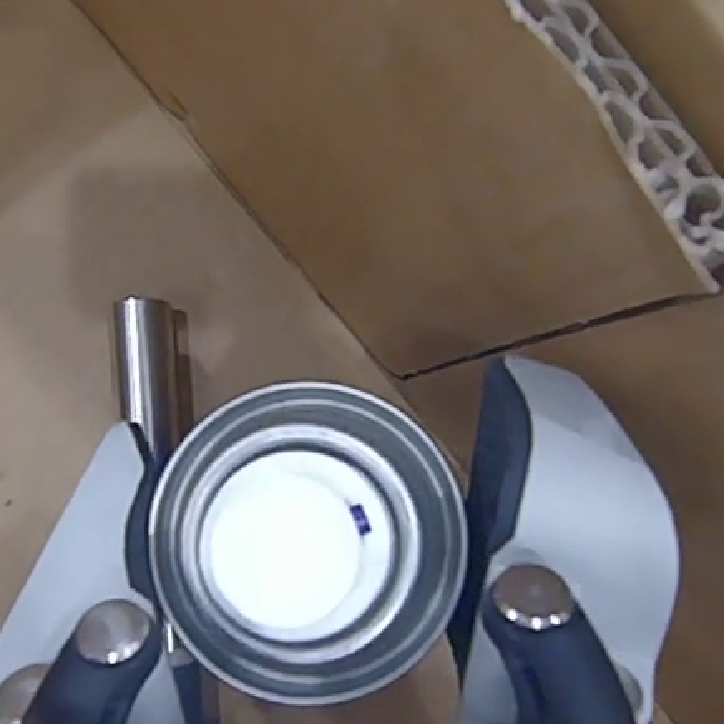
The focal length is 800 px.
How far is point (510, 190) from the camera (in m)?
0.096
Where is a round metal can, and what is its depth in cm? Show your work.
Location: (306, 532)
Endpoints: (307, 382), (307, 703)
Span in the image = 703 - 382 = 321 px
Physical span ≈ 3.9 cm
Depth = focal length · physical span / span in the image = 800 · 3.9 / 321 = 9.7 cm
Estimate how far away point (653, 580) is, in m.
0.094
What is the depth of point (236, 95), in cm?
15.3
